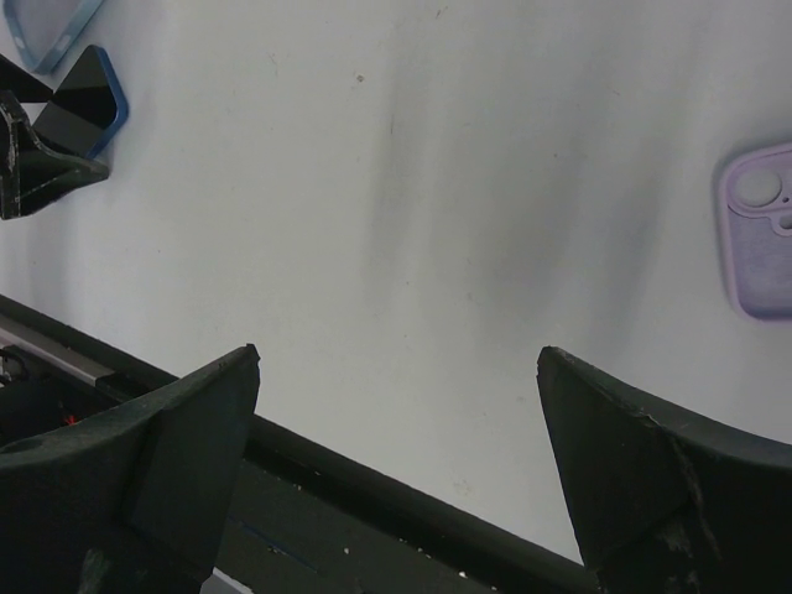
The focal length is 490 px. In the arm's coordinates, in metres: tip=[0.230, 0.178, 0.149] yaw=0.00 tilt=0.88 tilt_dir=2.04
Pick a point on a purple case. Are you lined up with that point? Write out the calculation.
Purple case: at (761, 228)
Going straight down, the gripper lands at: (518, 302)
Error right in the picture ≈ 0.106 m
Error up in the picture ≈ 0.039 m
Picture right, in the arm's axes = (cos(yaw), sin(yaw)) = (cos(0.00), sin(0.00)) = (1.000, 0.000)
Picture up, in the arm's axes = (-sin(yaw), cos(yaw)) = (0.000, 1.000)
Move = error right · picture right + error up · picture up = 0.106 · (1.000, 0.000) + 0.039 · (0.000, 1.000) = (0.106, 0.039) m
Target = tip + move = (0.230, 0.178) + (0.106, 0.039) = (0.336, 0.217) m
Distance to move = √(0.106² + 0.039²) = 0.113 m
Lined up (within 0.02 m)? 0.113 ≥ 0.02, so no
